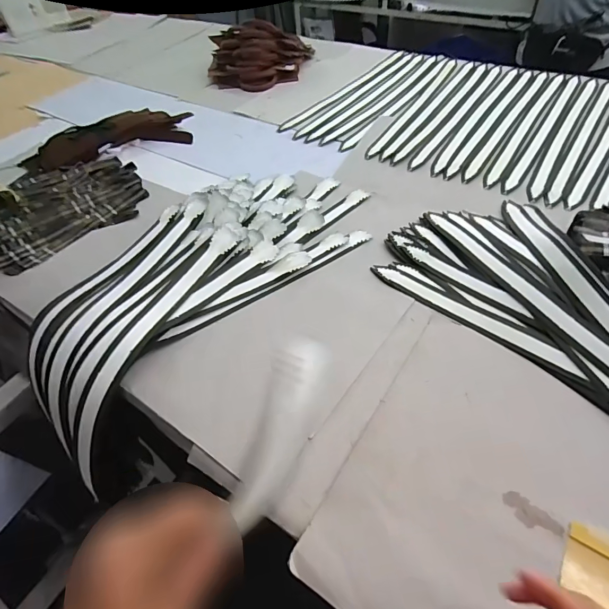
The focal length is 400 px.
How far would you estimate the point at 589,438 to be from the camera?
0.44 metres

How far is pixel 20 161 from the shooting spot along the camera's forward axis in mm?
986

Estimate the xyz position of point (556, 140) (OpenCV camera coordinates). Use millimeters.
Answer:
(553, -360, 879)

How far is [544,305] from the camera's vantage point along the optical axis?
1.744ft

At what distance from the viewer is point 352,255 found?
0.66m

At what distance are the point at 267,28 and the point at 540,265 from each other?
1099 millimetres

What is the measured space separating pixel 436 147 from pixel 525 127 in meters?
0.23

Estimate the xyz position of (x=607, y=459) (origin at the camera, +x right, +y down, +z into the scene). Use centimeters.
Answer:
(32.1, 16.4, 42.5)

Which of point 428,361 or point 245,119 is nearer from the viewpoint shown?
point 428,361

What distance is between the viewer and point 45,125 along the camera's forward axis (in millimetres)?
1162

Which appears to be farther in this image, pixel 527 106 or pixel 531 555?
pixel 527 106

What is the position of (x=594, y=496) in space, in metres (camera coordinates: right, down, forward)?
(0.292, 0.193, 0.403)

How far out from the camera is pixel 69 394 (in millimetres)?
505

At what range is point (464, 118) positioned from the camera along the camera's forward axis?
3.232 feet

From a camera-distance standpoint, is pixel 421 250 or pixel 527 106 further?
pixel 527 106

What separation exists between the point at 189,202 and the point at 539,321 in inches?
22.78

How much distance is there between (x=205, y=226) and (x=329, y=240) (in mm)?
212

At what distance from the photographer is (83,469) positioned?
52.1 cm

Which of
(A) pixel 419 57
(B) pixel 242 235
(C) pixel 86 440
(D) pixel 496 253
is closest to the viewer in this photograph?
(C) pixel 86 440

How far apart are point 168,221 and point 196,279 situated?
157 mm

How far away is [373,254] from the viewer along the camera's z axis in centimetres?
66.1

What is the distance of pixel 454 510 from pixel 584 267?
1.183 feet

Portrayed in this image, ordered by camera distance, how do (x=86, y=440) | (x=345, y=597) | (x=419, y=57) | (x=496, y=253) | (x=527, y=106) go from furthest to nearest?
(x=419, y=57), (x=527, y=106), (x=496, y=253), (x=86, y=440), (x=345, y=597)
